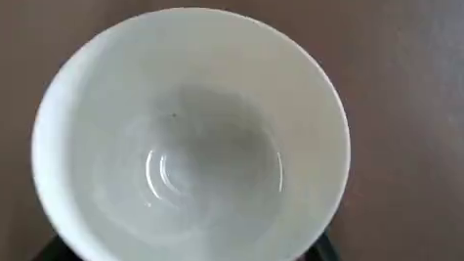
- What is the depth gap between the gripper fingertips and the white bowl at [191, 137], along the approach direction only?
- about 3.8 centimeters
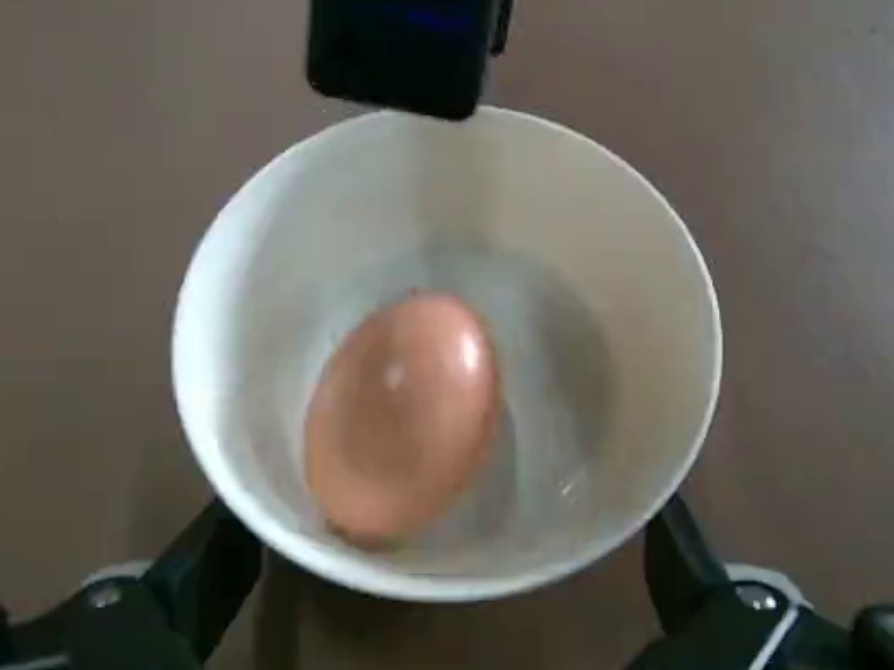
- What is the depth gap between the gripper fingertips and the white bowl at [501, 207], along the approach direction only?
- about 4.5 centimeters
